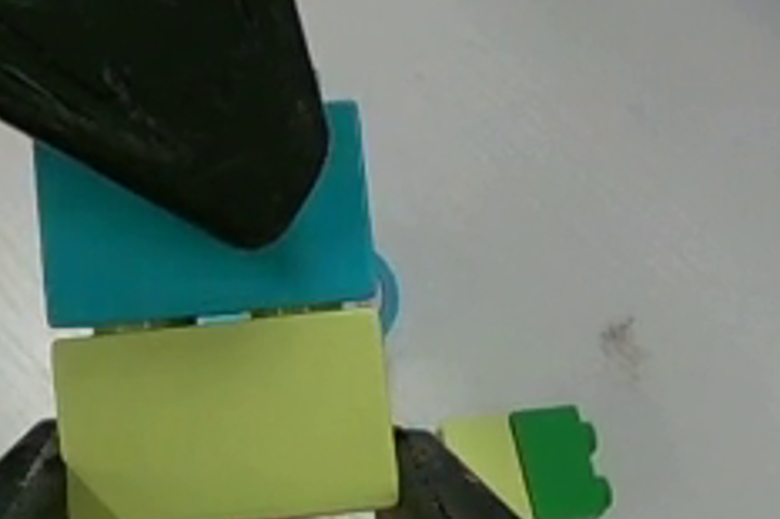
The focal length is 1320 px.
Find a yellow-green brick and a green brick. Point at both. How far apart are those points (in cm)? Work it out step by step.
Yellow-green brick: at (246, 416), depth ≈ 12.4 cm
Green brick: at (557, 443), depth ≈ 35.8 cm
Offset across the image ≈ 9.3 cm
Depth offset = 35.8 - 12.4 = 23.4 cm
Straight-line distance = √(offset across the image² + depth offset²) = √(9.3² + 23.4²) = 25.2 cm
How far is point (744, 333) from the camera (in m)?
0.409
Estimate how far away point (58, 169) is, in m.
0.127
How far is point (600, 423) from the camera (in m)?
0.394
